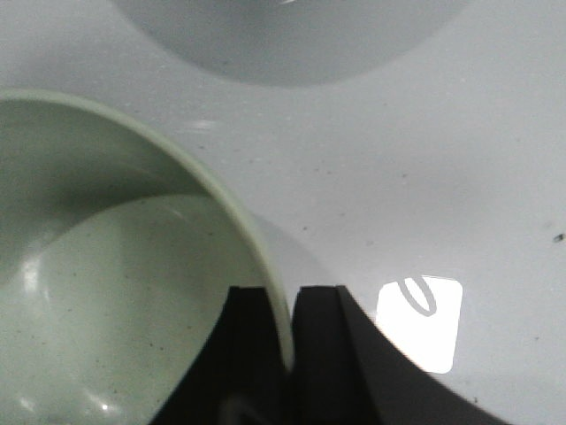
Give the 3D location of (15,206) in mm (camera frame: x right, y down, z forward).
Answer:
(-90, 2, 150)

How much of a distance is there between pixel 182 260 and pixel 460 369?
0.119 metres

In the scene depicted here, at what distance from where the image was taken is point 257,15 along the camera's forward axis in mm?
169

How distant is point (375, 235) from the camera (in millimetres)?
174

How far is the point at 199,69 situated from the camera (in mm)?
174

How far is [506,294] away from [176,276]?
0.127 meters

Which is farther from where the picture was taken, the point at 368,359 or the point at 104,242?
the point at 104,242

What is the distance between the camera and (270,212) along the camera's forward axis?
0.178 metres

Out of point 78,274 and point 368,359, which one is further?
point 78,274

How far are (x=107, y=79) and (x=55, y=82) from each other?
0.023 m

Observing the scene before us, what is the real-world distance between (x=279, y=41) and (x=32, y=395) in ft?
0.508

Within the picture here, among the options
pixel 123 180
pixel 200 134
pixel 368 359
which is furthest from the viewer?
pixel 200 134

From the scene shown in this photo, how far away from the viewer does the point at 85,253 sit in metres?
0.163

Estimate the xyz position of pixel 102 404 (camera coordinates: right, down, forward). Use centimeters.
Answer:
(-6.3, 7.2, 15.6)

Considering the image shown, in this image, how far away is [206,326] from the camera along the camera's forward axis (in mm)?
160

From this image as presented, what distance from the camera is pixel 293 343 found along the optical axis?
9.2 cm

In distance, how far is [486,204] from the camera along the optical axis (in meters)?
0.168

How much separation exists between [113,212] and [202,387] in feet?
0.346

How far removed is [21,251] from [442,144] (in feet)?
0.527

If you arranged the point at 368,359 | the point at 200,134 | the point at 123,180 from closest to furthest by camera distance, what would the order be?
the point at 368,359 < the point at 123,180 < the point at 200,134

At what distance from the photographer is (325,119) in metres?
0.171

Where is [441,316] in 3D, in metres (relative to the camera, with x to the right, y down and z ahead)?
(0.064, 0.046, 0.175)
